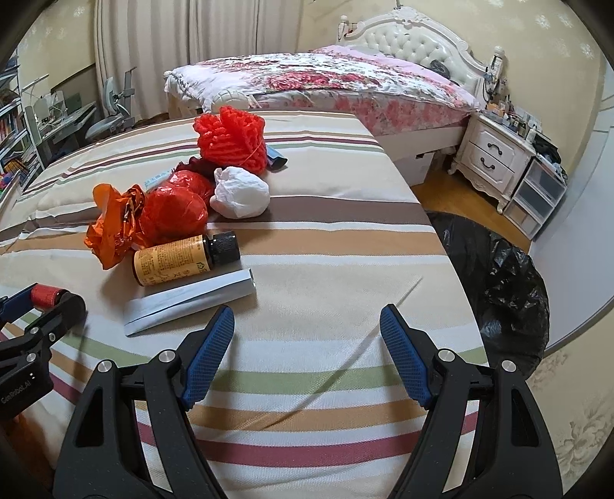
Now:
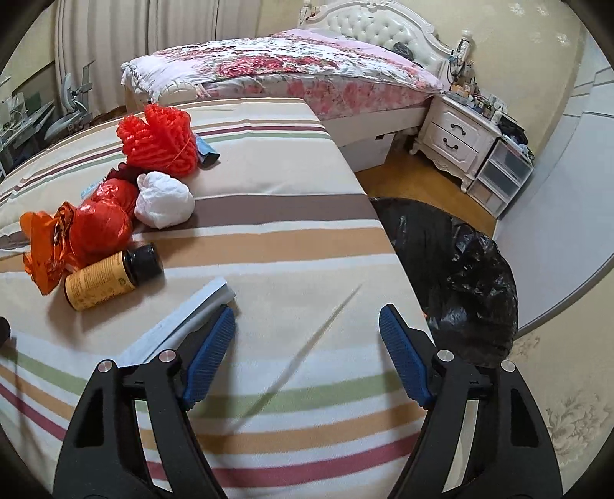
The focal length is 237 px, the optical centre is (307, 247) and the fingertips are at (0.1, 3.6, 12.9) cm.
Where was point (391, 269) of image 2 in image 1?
[444, 269]
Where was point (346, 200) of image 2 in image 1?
[405, 207]
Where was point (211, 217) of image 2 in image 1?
[284, 213]
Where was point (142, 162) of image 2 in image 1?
[218, 157]
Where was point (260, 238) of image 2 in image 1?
[331, 234]
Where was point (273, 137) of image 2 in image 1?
[333, 148]
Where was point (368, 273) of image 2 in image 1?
[425, 270]
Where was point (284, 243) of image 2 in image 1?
[353, 240]
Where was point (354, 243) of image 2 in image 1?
[413, 245]
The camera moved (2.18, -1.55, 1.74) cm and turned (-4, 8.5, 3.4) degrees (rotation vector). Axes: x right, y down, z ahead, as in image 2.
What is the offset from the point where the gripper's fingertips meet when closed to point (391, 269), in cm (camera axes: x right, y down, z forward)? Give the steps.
Match in image 1: (444, 269)
Lens distortion: significant, but it mostly cancels in the depth
Without the rotation = (444, 269) rotated by (4, -8.5, -3.4) degrees = (401, 245)
Disparity in y = 245 - 269 = -24 px
Pixels from centre = 245 - 247 = -2 px
Depth = (focal length * move down - pixels from centre * move ahead) / disparity = (237 * (-1.55) - (-2) * 1.74) / (-24) = (-367.35 - (-3.48)) / (-24) = -363.87 / (-24) = 15.2 cm
Right of the camera ≈ 5.6 cm
Down from the camera ≈ 1.5 cm
Offset = (right, down, depth) - fingertips = (5.6, 1.5, 15.2) - (0.1, 3.6, 12.9) = (5.5, -2.1, 2.3) cm
Between the fingers? no
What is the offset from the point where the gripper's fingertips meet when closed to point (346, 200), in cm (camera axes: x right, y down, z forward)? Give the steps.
Match in image 1: (405, 207)
Lens distortion: too large to triangulate
Depth ≈ 18.4 cm
Right of the camera = (x - centre x) * depth / focal length = (346 - 307) * 18.4 / 237 = 3.0 cm
Down from the camera = (y - centre y) * depth / focal length = (200 - 247) * 18.4 / 237 = -3.6 cm
Offset = (right, down, depth) - fingertips = (3.0, -3.6, 18.4) - (0.1, 3.6, 12.9) = (2.9, -7.2, 5.5) cm
Between the fingers? no
